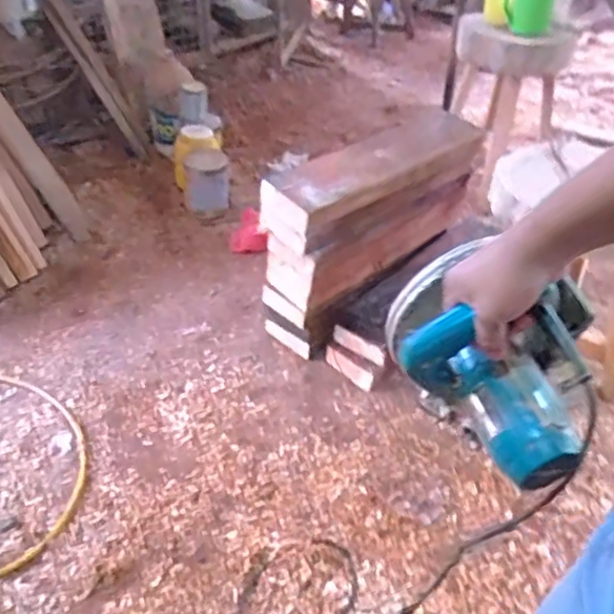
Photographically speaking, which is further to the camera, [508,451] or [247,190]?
[247,190]

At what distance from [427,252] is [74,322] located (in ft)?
3.53

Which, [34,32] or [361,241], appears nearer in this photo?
[361,241]

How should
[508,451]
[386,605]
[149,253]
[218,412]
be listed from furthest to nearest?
[149,253]
[218,412]
[386,605]
[508,451]

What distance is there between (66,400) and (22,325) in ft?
1.12

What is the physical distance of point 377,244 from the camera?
1.72 meters

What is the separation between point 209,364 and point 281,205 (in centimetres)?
51.9

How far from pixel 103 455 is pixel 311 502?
20.24 inches

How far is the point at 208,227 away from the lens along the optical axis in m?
2.19

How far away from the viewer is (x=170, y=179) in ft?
8.04

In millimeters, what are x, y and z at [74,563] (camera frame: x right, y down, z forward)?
(-486, 534, 1307)

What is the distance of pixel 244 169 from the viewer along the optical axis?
245.8 centimetres

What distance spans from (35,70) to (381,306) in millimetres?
1654

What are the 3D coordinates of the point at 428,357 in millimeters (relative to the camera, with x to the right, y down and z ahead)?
(115, 48, 595)

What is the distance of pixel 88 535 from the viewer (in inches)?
53.42

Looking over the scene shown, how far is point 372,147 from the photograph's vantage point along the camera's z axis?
66.68 inches

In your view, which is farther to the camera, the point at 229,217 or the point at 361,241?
the point at 229,217

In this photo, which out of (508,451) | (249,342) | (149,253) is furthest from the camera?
(149,253)

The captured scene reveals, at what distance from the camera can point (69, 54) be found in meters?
2.48

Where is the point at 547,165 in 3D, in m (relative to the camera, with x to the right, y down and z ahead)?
(0.593, -0.349, 1.546)

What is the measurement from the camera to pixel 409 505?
1.41m

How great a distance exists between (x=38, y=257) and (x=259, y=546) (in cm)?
125.2

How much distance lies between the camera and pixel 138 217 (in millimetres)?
2201
